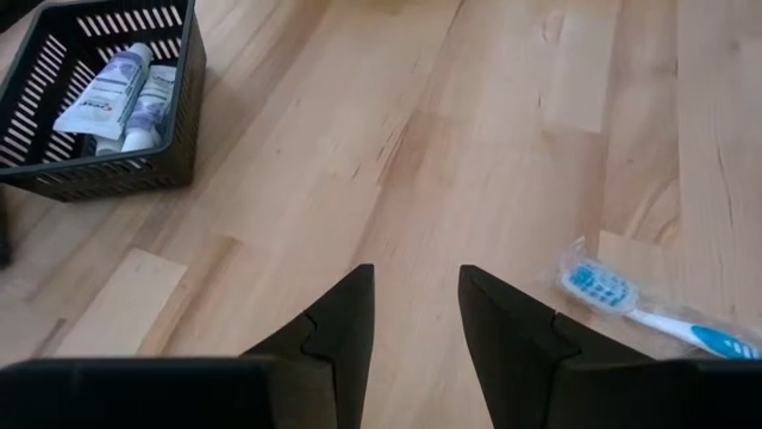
(1) Under 0.2 metres from my fingertips to the white toothpaste tube near 97,114?
Solution: Nope
(2) With 0.03 metres more along my pointing direction, would I still be short of the blue-white toothbrush?
Solution: Yep
(3) How far left/right must the TCP travel to sit in line with the blue-white toothbrush?
Solution: Right by 0.100 metres
